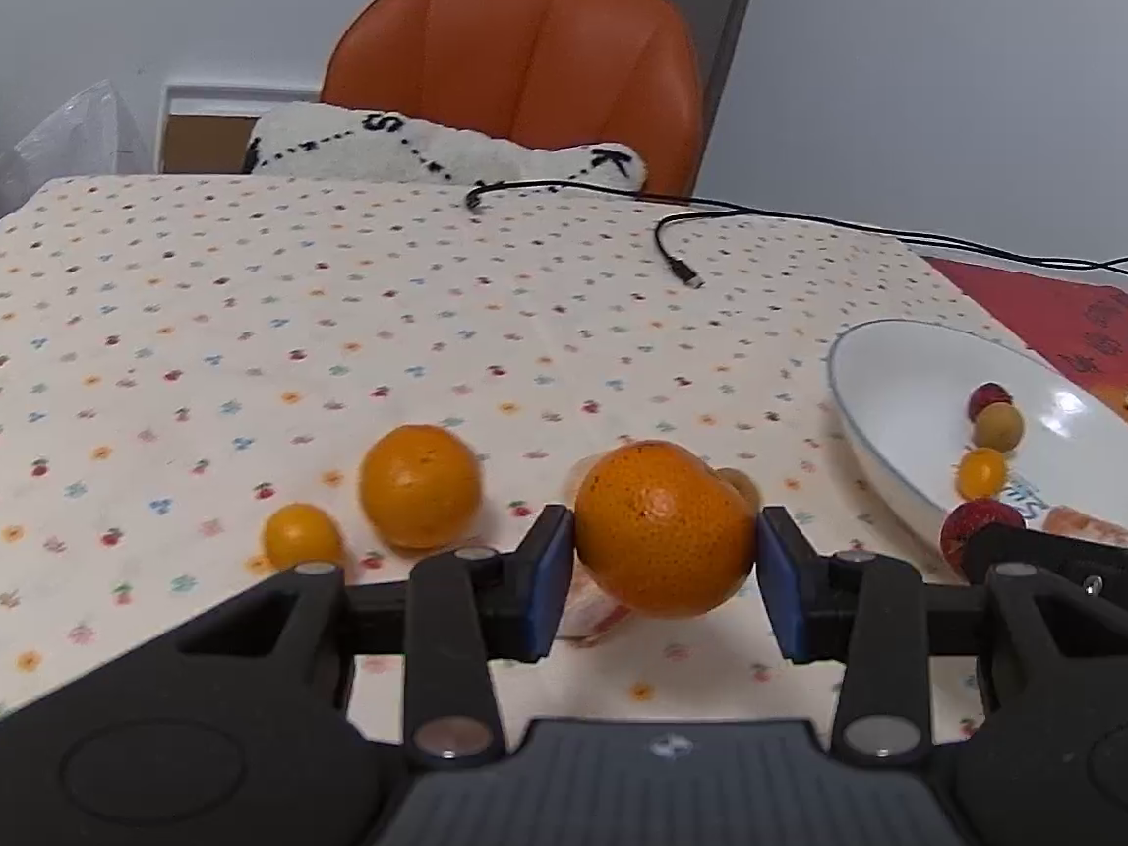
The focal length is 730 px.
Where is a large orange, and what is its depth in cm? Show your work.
Pixel: (662, 528)
Endpoints: (609, 593), (712, 471)
Span in the image = sqrt((712 - 609)**2 + (593 - 471)**2) = 160 px
Physical span ~ 3.3 cm
Distance from the camera = focal length * physical span / span in the image = 730 * 3.3 / 160 = 15.1 cm
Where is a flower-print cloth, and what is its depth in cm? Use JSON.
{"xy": [148, 364], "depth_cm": 24.1}
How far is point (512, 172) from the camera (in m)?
0.80
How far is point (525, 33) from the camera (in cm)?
86.8
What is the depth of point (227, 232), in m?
0.35
